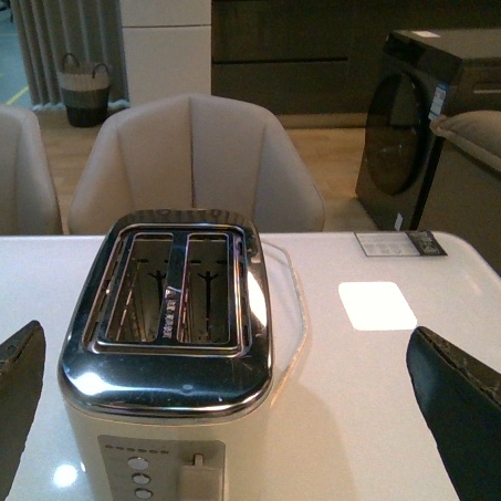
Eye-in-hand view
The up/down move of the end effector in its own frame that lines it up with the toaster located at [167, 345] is 0.15 m down.
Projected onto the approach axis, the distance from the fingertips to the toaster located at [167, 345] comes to 0.16 m.
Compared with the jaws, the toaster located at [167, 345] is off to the left.
